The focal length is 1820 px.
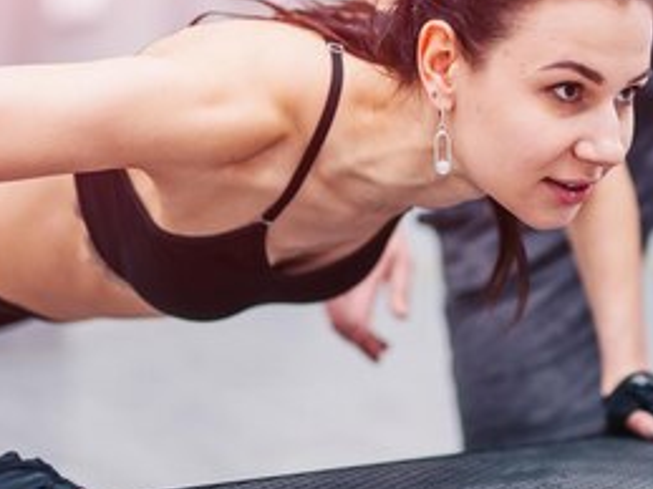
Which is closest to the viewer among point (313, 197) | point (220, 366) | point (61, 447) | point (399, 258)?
point (313, 197)

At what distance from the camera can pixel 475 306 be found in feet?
6.39

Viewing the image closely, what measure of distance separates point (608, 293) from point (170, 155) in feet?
1.69

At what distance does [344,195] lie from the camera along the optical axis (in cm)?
144

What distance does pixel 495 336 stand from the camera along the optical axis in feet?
6.35

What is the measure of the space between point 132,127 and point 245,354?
2854mm

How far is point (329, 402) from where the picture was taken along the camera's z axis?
3.26m

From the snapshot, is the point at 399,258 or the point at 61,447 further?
the point at 61,447

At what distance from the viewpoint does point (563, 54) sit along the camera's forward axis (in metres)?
1.23

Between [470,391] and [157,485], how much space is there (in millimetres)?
598

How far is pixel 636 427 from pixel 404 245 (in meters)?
0.34

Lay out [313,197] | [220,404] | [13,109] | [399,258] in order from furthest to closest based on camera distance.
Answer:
[220,404] > [399,258] > [313,197] > [13,109]

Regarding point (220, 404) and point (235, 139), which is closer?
point (235, 139)

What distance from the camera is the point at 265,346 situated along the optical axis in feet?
14.0

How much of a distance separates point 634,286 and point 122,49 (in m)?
7.08

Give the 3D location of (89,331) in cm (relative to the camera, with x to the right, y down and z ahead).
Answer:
(-59, 22, 460)

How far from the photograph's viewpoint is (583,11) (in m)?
1.24

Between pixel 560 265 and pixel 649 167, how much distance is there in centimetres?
15

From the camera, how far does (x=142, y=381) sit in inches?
140

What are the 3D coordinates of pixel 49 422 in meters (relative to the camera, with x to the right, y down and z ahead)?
(-0.45, 0.29, 3.01)

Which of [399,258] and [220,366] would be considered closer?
[399,258]

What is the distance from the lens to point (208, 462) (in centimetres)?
259

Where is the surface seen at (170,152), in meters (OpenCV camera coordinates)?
(-0.11, -0.07, 1.30)
